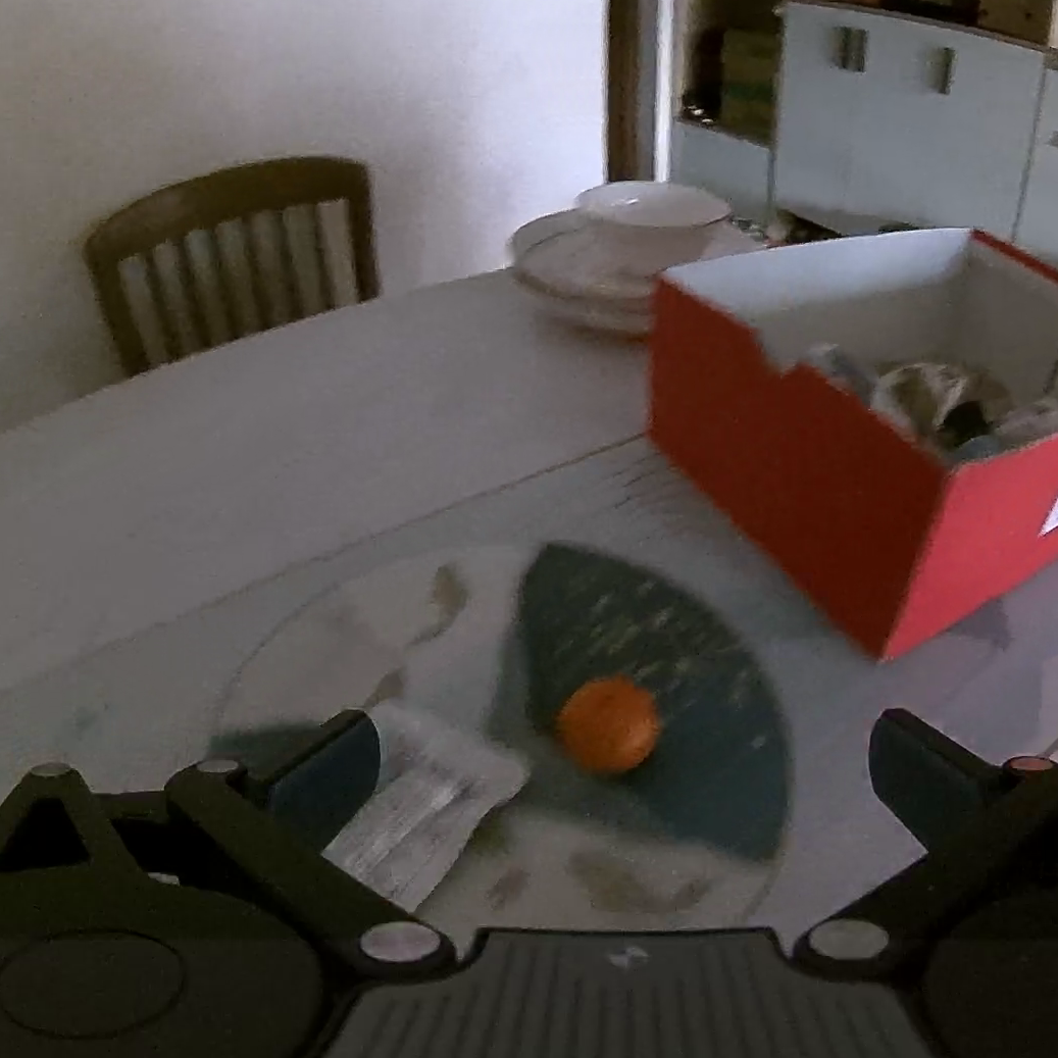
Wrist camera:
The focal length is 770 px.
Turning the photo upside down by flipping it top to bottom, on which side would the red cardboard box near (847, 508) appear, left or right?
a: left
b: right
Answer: b
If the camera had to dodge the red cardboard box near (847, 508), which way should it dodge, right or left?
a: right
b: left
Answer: b
